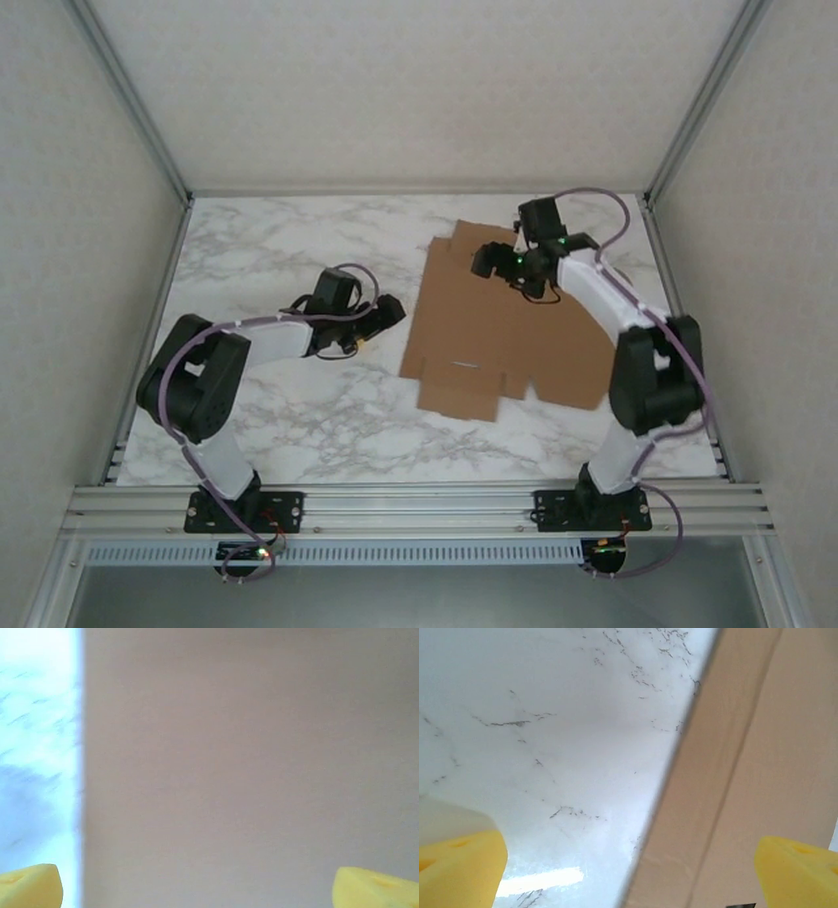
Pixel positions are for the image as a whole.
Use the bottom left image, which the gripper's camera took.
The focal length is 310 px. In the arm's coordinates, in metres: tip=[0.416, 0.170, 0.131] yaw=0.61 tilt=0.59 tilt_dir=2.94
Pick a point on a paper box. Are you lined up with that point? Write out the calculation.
Paper box: pixel (260, 765)
Spot straight below the gripper: (276, 814)
Error right in the image: about -0.011 m
Error up in the image: about 0.032 m
Image right, in the arm's axes = (cos(yaw), sin(yaw)) = (cos(0.61), sin(0.61)) = (0.820, 0.573)
Image up, in the arm's axes = (-sin(yaw), cos(yaw)) = (-0.573, 0.820)
Move = error right * image right + error up * image up = -0.011 * (0.820, 0.573) + 0.032 * (-0.573, 0.820) = (-0.027, 0.020) m
Target = tip + move = (0.416, 0.170) + (-0.027, 0.020) = (0.389, 0.190) m
Distance to move = sqrt((-0.027)^2 + 0.020^2) = 0.034 m
Lined up (within 0.02 m)? 0.034 >= 0.02, so no
